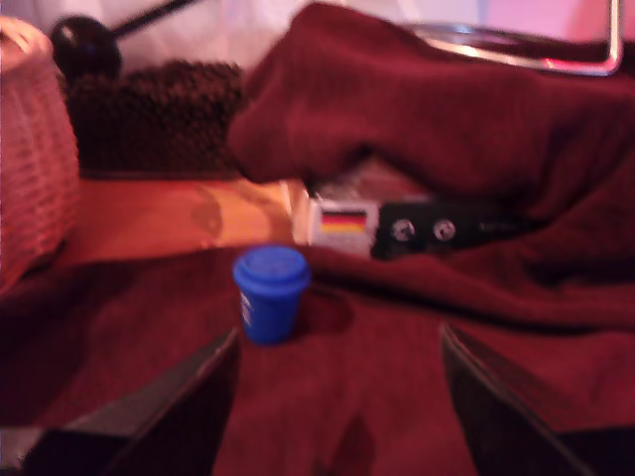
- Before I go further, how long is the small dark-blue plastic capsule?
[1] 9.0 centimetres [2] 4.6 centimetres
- 2
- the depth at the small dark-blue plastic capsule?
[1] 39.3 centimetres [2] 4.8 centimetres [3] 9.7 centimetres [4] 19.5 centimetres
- 4
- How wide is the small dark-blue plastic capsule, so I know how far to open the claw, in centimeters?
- 3.1 centimetres
